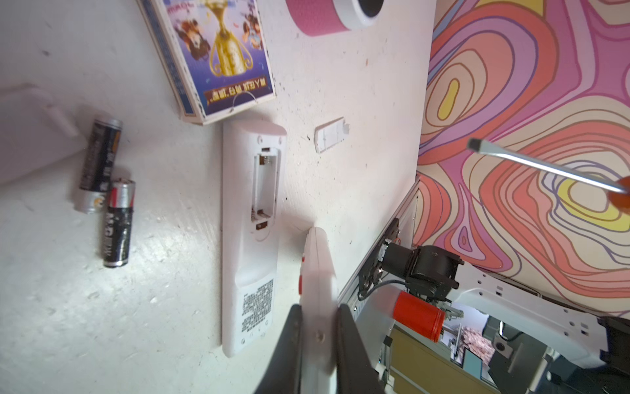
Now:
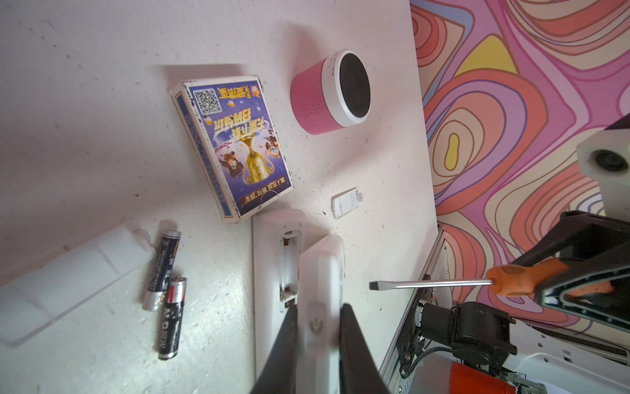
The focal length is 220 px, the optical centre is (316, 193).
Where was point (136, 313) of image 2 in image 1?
[67, 213]
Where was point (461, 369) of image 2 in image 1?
[405, 297]
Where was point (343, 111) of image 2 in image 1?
[350, 2]
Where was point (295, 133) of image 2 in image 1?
[284, 26]
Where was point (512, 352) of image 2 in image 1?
[454, 286]
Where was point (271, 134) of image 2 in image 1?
[251, 12]
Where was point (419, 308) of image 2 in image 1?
[384, 246]
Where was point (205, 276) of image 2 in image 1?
[161, 183]
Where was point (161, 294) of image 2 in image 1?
[100, 195]
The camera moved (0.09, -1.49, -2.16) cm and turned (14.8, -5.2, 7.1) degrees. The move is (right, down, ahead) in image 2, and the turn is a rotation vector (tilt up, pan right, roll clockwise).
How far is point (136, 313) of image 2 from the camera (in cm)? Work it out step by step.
Same point in image 1: (67, 213)
Lens distortion: small, but non-square pixels can throw off triangulation
Depth ≈ 12.6 cm
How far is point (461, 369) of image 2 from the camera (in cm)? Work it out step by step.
Same point in image 1: (405, 297)
Lens distortion: small, but non-square pixels can throw off triangulation
Depth ≈ 69.8 cm
